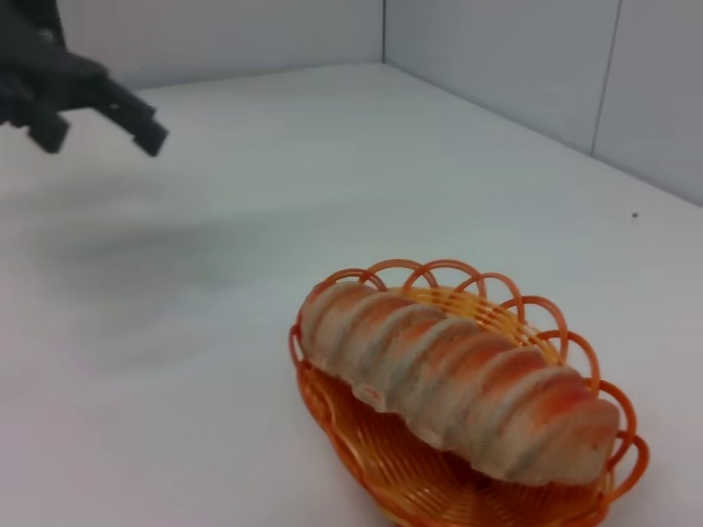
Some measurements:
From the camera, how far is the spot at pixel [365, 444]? 27.5 cm
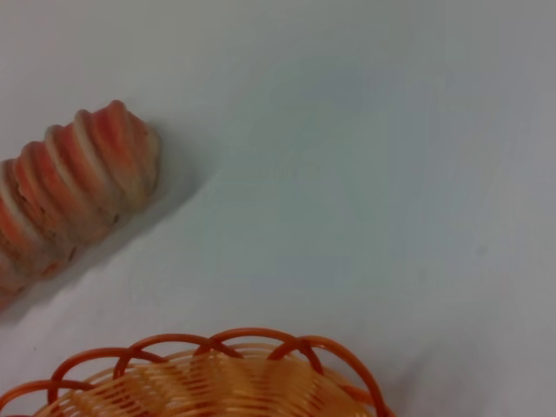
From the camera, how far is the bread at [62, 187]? 25.6 cm
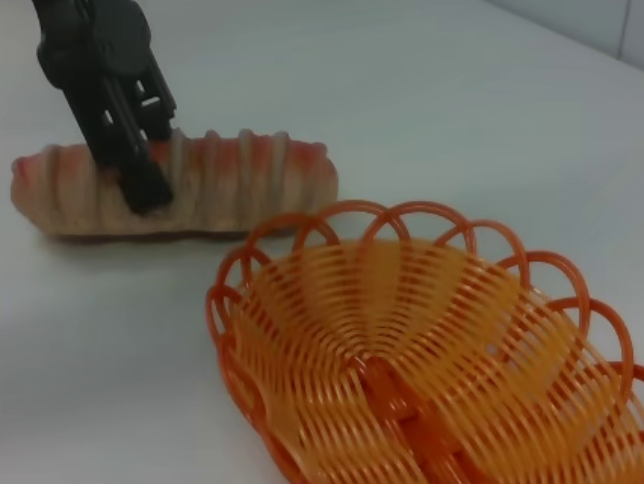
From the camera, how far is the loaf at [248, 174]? 40.1 cm
